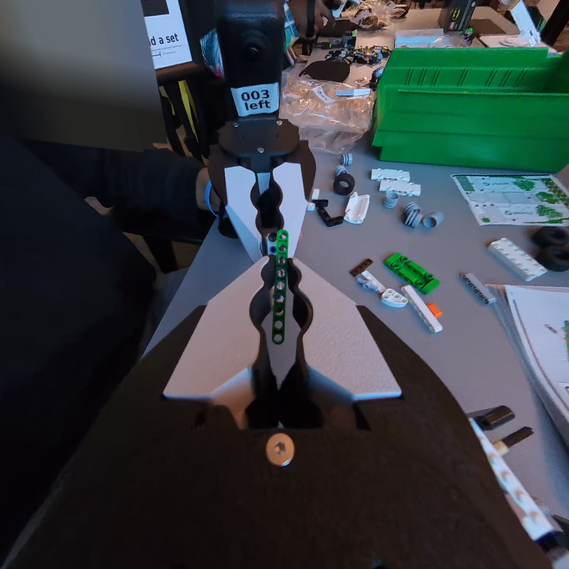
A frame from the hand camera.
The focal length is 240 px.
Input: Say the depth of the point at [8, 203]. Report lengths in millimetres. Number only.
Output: 209
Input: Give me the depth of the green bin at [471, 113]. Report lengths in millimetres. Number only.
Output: 324
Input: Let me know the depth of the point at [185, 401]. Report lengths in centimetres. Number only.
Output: 6.3
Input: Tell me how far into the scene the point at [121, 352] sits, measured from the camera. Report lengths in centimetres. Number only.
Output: 33.0
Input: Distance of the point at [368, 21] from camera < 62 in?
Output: yes
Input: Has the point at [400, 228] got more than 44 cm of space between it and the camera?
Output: no
